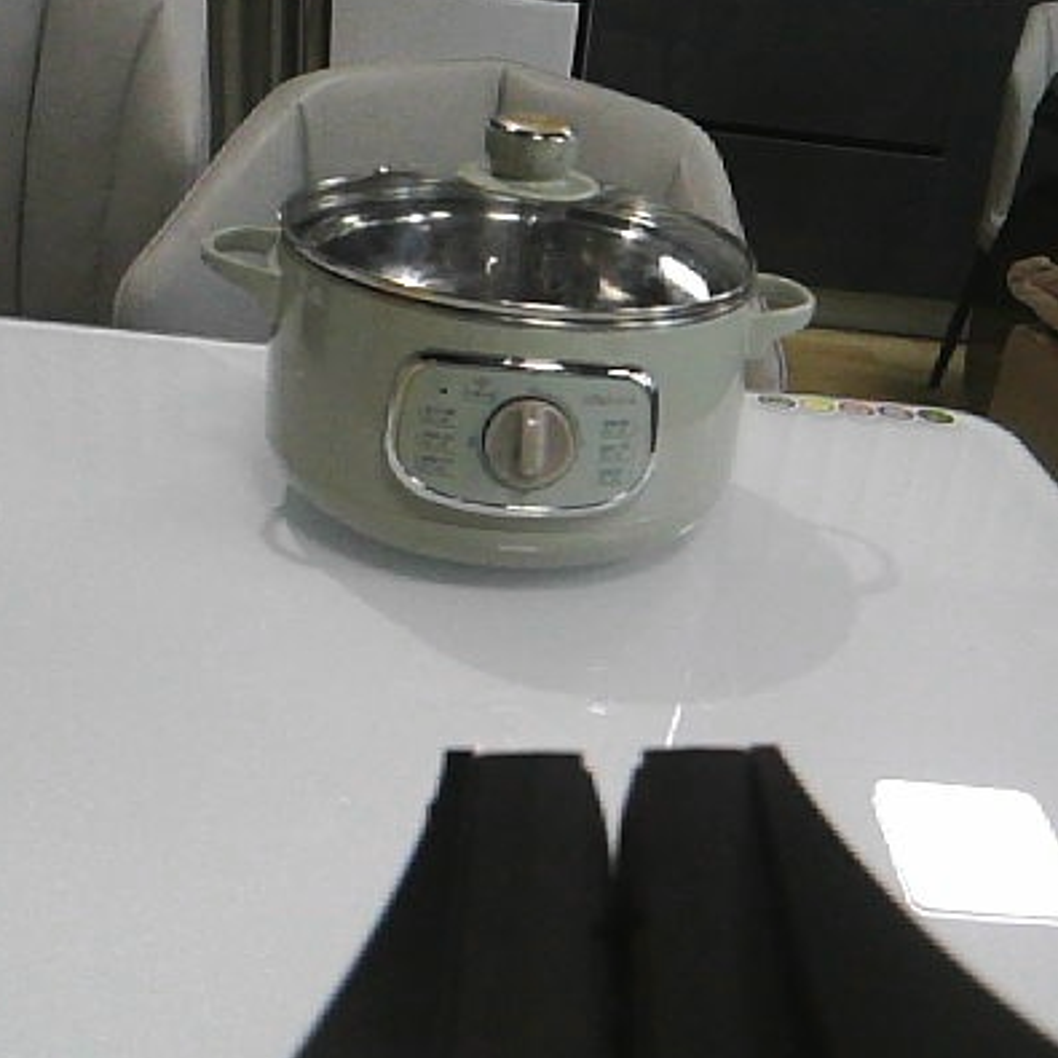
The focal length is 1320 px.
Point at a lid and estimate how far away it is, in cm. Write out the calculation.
Pixel: (603, 261)
Opposite edges: (285, 231), (752, 273)
Size in the image = √((752 - 285)² + (273 - 231)²) = 469 px
Physical size ≈ 22.4 cm
Depth = focal length · physical size / size in the image = 1320 · 22.4 / 469 = 63.0 cm
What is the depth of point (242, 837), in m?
0.456
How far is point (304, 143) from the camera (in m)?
0.971
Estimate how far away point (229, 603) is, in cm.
58.9
